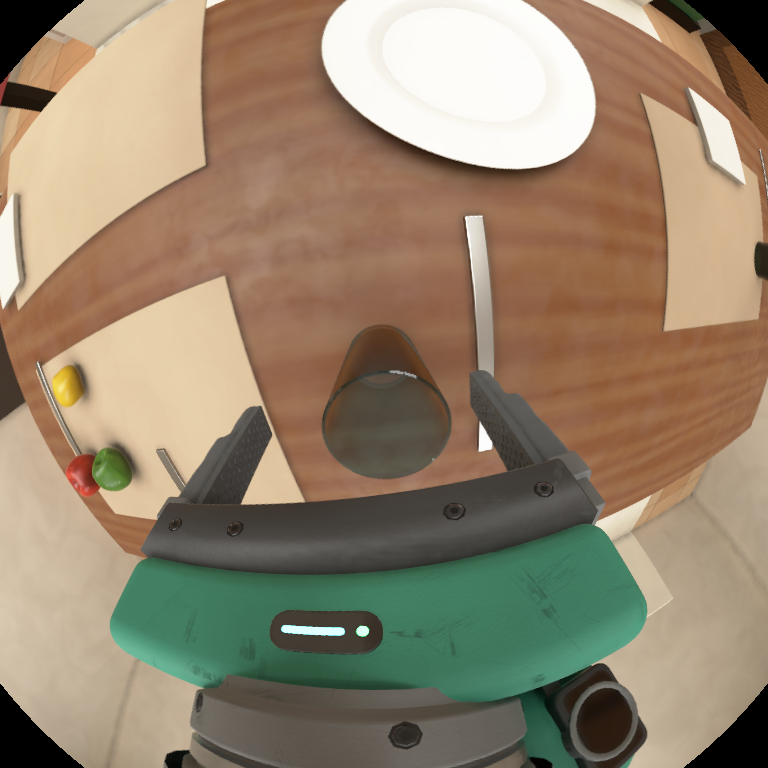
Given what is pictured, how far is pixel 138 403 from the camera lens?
27.1 cm

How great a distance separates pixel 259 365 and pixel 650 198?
47.5 cm

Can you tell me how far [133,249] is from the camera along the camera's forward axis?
0.663ft

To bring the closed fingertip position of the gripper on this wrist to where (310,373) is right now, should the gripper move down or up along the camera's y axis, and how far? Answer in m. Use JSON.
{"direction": "up", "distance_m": 0.021}

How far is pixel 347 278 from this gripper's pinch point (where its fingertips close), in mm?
130

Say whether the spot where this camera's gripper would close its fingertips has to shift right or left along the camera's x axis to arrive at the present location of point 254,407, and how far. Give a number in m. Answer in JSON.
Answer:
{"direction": "left", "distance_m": 0.060}

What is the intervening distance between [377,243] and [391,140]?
0.09 meters

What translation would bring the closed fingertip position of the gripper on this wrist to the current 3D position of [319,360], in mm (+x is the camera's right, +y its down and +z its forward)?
(-49, -33, 111)

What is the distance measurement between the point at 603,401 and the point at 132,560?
339.7cm

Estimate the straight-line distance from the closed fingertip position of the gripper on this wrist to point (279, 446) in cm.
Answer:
18.7

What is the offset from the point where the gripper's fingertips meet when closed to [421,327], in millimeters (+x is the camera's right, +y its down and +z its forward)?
(43, -61, 102)

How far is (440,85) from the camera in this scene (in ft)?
0.51

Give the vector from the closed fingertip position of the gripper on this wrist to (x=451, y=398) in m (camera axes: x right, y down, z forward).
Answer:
(0.077, 0.003, 0.132)

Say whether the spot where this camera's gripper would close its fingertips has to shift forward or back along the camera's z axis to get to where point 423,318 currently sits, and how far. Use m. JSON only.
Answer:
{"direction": "forward", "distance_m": 0.098}

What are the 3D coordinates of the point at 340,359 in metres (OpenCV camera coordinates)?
(-0.039, -0.022, 0.264)

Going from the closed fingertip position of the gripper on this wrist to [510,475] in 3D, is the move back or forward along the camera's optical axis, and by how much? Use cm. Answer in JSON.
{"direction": "back", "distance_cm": 9.1}

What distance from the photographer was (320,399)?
0.28 metres

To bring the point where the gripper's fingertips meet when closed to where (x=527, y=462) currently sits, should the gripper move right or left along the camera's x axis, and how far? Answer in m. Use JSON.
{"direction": "right", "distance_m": 0.056}

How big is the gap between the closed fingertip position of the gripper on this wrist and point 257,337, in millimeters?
156

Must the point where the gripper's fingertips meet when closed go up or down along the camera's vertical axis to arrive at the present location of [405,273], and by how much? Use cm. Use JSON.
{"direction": "up", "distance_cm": 10.4}
